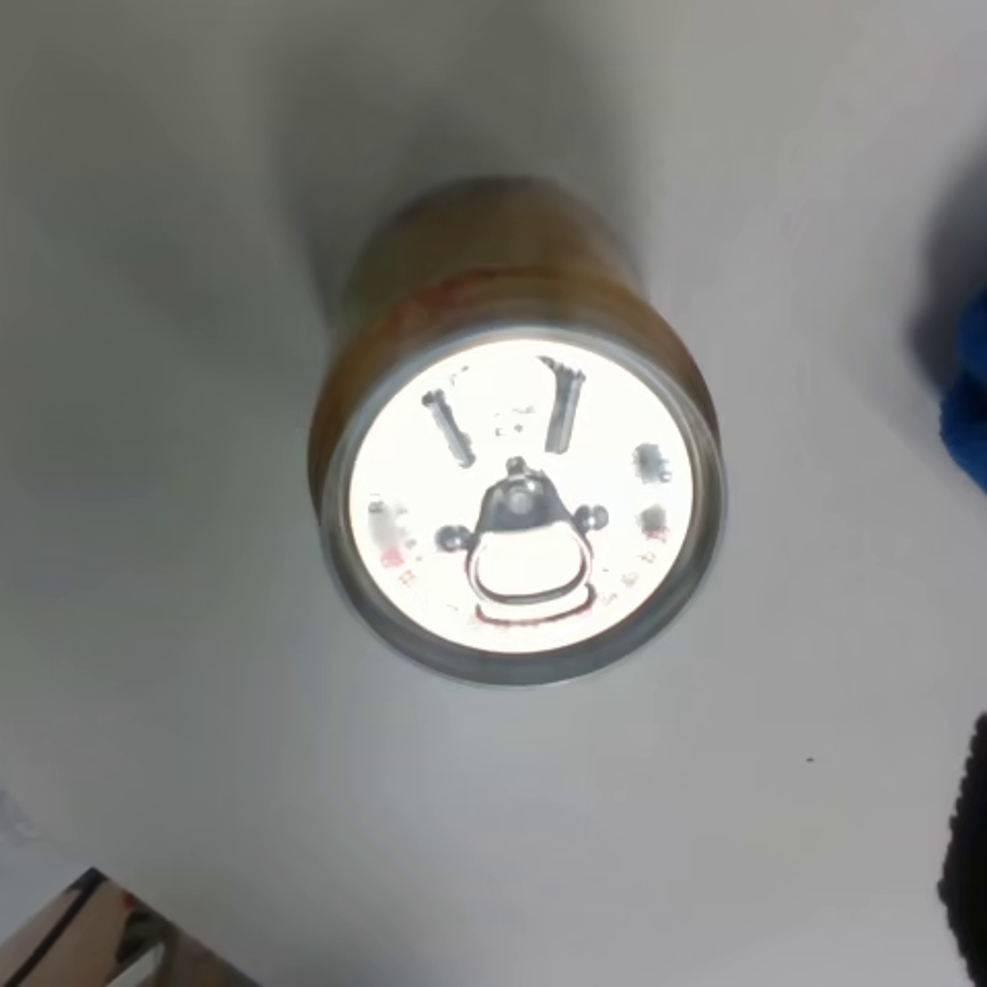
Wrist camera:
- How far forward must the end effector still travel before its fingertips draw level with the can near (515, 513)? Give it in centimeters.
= 6.8
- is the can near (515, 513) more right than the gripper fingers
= yep
